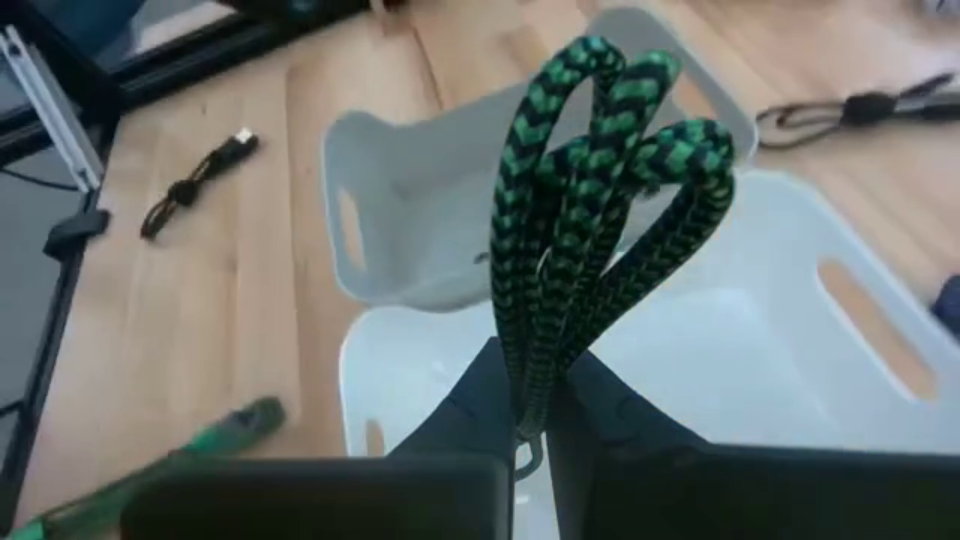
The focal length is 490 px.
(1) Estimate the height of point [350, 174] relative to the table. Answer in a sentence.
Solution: Measured up from the table, point [350, 174] is at 0.060 m.
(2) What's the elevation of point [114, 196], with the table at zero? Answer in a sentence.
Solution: Measured up from the table, point [114, 196] is at 0.000 m.
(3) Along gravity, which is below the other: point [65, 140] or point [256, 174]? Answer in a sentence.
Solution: The one that's lower is point [256, 174].
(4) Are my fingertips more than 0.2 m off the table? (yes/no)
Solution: no
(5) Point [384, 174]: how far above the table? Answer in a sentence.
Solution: Measured up from the table, point [384, 174] is at 0.036 m.
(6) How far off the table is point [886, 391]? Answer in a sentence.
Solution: Measured up from the table, point [886, 391] is at 0.046 m.
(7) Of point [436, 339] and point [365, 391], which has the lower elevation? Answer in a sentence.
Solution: The one that's lower is point [436, 339].
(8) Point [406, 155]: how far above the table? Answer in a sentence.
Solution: Measured up from the table, point [406, 155] is at 0.039 m.
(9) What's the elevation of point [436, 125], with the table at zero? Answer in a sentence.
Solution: Point [436, 125] is 0.050 m above the table.
